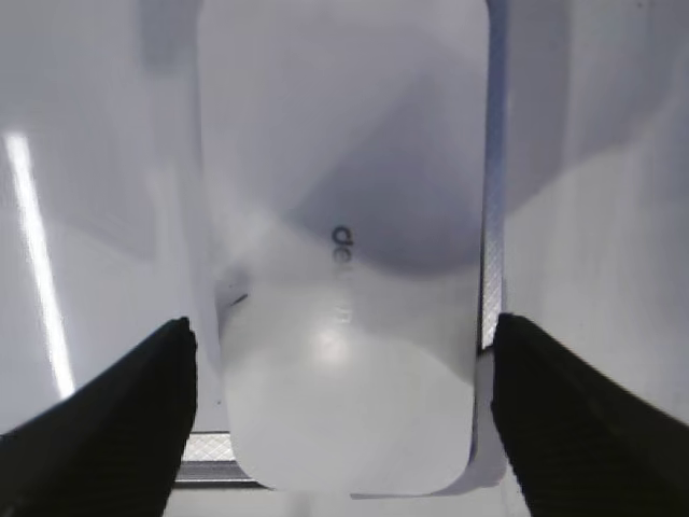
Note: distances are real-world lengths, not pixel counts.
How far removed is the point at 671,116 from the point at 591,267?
0.155 feet

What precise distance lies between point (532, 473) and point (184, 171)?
114mm

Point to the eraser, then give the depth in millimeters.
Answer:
[345,237], 114 millimeters

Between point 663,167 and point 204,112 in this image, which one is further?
point 663,167

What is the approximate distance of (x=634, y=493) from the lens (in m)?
0.066

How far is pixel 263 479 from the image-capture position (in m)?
0.141

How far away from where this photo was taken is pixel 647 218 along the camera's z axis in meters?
0.156

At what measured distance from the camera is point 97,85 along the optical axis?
0.145 metres

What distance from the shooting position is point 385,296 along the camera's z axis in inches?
4.66

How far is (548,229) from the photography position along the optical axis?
0.158 meters

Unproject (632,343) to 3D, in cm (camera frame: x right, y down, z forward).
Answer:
(8.9, 3.3, 16.6)

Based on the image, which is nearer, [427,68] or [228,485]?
[427,68]

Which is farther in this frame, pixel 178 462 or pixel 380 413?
pixel 380 413

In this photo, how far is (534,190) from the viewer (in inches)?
6.09

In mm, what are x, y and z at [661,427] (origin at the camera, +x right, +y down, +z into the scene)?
(45, 27, 76)

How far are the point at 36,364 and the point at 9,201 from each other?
0.170ft

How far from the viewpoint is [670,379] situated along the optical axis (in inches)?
6.65

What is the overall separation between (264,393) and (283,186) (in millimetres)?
52
